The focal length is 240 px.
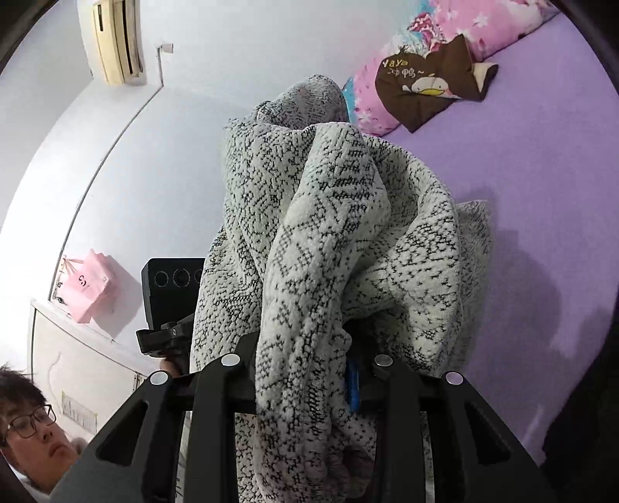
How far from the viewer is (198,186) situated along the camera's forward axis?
121.1 centimetres

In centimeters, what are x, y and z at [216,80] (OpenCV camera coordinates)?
(-58.1, -119.7, 120.0)

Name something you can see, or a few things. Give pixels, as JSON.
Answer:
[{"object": "purple bed", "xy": [541, 162]}]

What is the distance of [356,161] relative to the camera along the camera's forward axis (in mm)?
84

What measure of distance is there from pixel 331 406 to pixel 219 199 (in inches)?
52.16

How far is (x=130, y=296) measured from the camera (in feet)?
3.089

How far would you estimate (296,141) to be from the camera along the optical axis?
91 millimetres

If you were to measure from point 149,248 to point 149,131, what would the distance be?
2.655ft

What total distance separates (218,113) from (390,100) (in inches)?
47.60

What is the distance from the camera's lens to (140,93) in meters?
1.140

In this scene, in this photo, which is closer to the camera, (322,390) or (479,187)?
(322,390)

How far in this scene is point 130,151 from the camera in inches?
42.22

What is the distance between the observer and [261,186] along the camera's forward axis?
9.5 cm

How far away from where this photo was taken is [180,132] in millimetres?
1241

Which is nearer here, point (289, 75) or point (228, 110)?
point (289, 75)

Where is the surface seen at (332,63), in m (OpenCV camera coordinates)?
(0.162, -1.050, 0.959)

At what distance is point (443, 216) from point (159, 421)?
121 mm

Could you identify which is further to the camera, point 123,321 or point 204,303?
point 123,321
